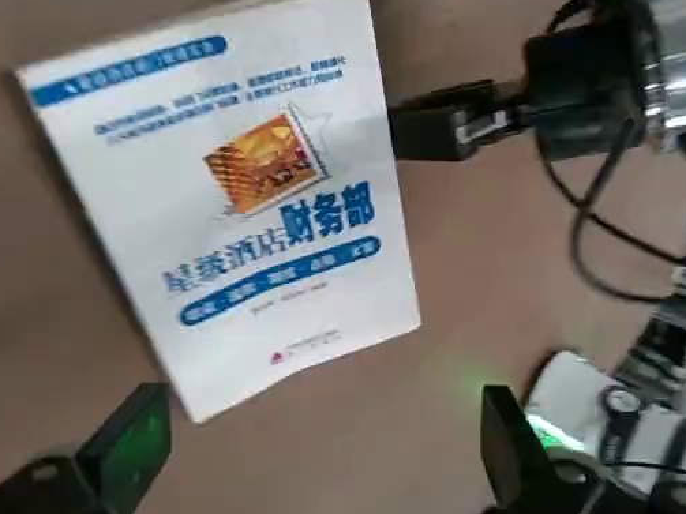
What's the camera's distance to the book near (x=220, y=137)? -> 0.276 m
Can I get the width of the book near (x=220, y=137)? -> 0.169 m
